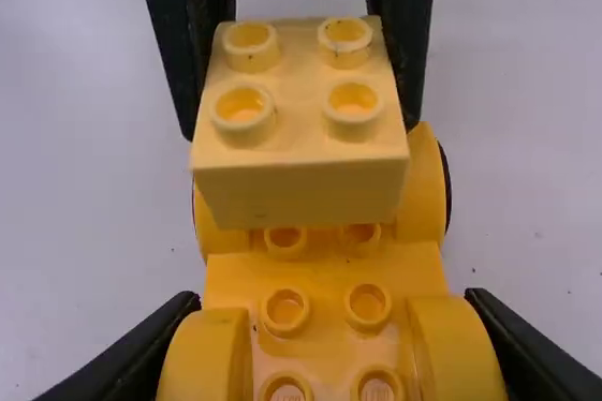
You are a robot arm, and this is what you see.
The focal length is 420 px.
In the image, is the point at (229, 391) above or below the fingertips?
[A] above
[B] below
[B] below

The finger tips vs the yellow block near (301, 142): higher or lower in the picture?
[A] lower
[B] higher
[A] lower

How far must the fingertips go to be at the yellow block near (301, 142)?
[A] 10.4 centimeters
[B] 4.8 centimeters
[B] 4.8 centimeters

